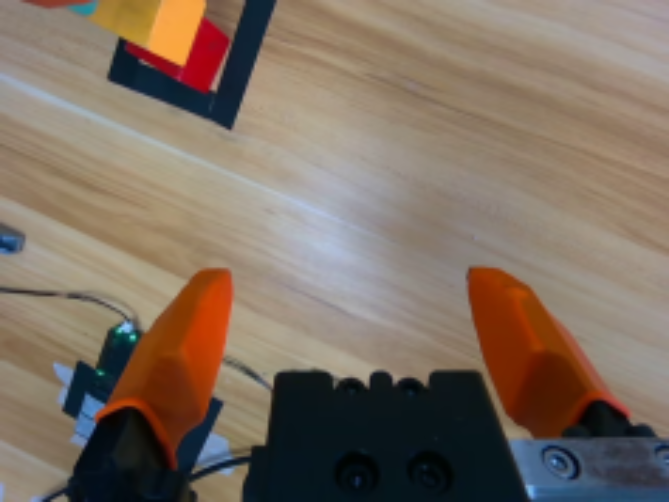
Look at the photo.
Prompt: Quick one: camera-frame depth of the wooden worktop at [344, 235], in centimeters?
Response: 29.2 cm

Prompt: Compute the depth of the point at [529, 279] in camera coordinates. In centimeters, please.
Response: 27.9 cm

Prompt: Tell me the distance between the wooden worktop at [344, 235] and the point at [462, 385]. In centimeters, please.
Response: 21.4 cm

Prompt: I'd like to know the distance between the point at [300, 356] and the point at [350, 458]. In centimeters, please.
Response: 24.8 cm

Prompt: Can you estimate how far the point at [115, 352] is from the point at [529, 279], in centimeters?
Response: 31.7 cm

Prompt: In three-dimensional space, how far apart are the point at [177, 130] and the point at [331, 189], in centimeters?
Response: 12.1 cm

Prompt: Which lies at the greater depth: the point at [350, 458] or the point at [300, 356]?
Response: the point at [300, 356]

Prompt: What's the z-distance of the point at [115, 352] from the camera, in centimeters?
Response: 32.4 cm

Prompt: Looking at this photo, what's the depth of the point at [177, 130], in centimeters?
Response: 29.6 cm

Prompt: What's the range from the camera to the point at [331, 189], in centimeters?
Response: 28.7 cm

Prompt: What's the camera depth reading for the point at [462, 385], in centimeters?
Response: 8.4 cm

